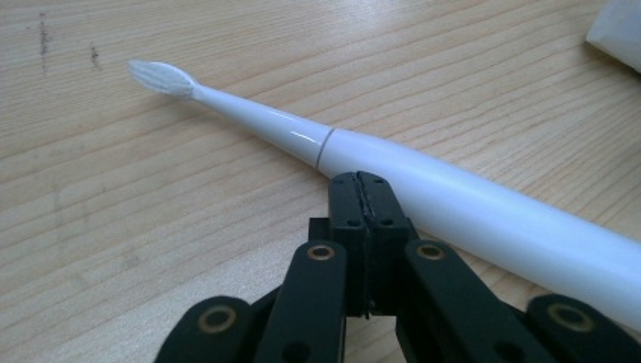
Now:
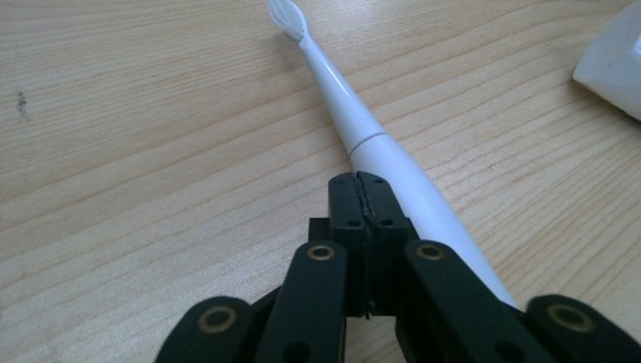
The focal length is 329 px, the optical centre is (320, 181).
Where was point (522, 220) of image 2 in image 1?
[537, 159]
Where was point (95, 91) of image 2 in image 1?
[156, 47]
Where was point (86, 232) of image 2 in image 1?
[153, 158]
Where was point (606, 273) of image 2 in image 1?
[615, 204]
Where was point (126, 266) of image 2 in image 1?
[188, 186]
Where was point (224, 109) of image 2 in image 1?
[268, 63]
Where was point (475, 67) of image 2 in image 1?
[493, 31]
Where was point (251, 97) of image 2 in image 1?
[292, 53]
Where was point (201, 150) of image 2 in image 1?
[249, 95]
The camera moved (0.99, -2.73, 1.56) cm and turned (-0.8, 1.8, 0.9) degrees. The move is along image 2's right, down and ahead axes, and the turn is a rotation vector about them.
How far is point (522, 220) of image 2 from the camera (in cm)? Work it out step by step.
Same point in image 1: (537, 159)
Lens distortion: small
Corrected for the turn = (537, 159) rotated by (0.8, -1.8, -0.9) degrees = (522, 152)
Parallax in y = 152 - 220 = -68 px
Pixels from centre = 152 - 181 = -29 px
Depth = (focal length · move down - pixels from centre · move ahead) / parallax = (329 · (-2.73) - (-29) · 1.56) / (-68) = (-898.17 - (-45.24)) / (-68) = -852.93 / (-68) = 12.5 cm
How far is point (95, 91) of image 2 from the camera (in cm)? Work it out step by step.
Same point in image 1: (156, 47)
Lens distortion: small
Corrected for the turn = (156, 47) rotated by (0.8, -1.8, -0.9) degrees = (140, 42)
Parallax in y = 42 - 91 = -49 px
Pixels from centre = 42 - 181 = -139 px
Depth = (focal length · move down - pixels from centre · move ahead) / parallax = (329 · (-2.73) - (-139) · 1.56) / (-49) = (-898.17 - (-216.84)) / (-49) = -681.33 / (-49) = 13.9 cm
